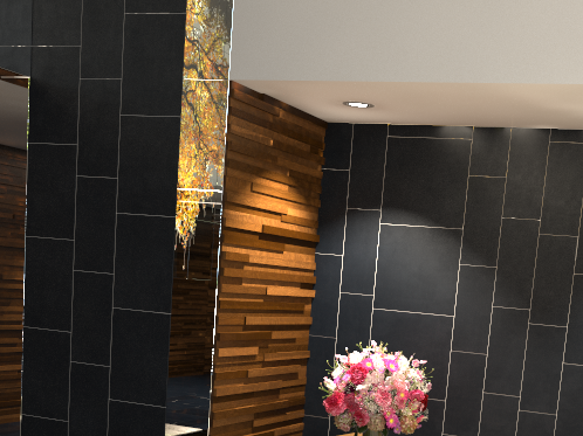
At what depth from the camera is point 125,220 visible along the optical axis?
246 inches

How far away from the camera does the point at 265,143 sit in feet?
20.9

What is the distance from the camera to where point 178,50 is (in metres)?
6.18

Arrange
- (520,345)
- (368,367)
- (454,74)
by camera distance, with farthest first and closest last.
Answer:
(520,345)
(368,367)
(454,74)

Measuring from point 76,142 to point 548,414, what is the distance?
3.35m

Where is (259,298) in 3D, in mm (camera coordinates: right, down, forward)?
(-203, 499, 6403)

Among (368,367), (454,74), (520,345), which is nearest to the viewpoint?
(454,74)

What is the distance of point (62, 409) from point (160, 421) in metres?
0.72

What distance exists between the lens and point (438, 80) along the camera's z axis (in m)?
5.48

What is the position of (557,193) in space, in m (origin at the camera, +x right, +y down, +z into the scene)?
(1.66, -0.16, 6.43)

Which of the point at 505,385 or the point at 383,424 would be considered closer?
the point at 383,424

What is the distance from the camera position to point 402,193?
22.6ft

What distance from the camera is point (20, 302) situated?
6.55m

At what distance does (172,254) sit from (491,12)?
2.21 m

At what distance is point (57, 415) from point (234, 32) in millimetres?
2531

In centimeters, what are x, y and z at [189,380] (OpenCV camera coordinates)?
(-61, 95, 598)

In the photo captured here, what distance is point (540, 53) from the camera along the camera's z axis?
5.27 m

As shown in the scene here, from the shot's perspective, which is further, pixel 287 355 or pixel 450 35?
pixel 287 355

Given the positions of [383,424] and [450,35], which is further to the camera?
[383,424]

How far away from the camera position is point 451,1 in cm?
549

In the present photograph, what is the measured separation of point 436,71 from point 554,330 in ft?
6.21

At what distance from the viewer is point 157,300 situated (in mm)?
6120

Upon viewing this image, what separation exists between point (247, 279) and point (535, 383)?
1.95 metres
